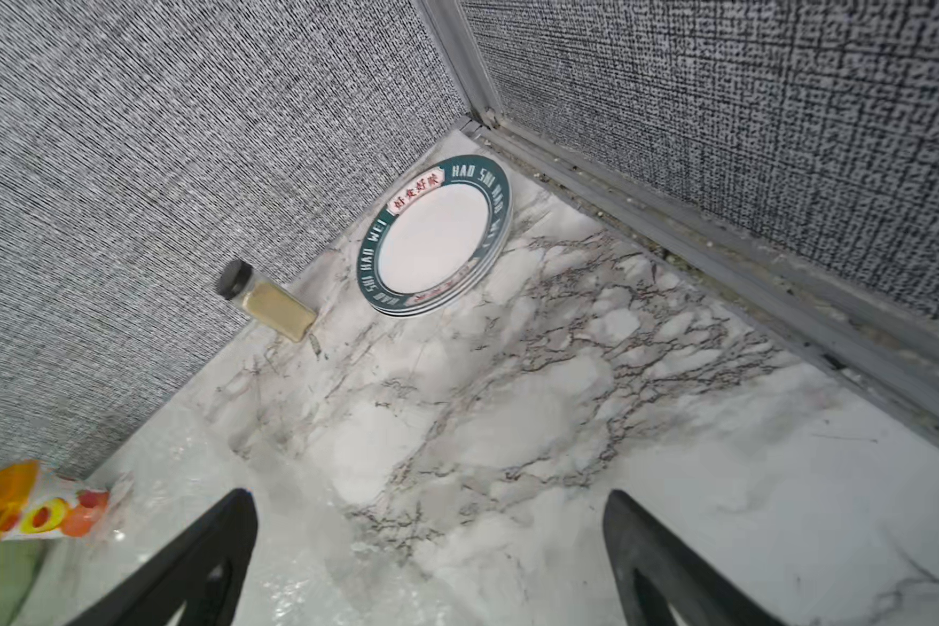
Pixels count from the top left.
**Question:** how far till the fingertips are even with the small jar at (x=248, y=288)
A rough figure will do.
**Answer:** 29 cm or so.

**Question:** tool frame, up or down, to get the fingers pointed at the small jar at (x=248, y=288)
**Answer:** Move the gripper down.

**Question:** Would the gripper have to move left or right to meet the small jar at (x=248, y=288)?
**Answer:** Going by the photo, left.

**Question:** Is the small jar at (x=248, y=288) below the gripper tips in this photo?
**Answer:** No.

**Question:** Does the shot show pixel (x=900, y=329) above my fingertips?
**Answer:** Yes.

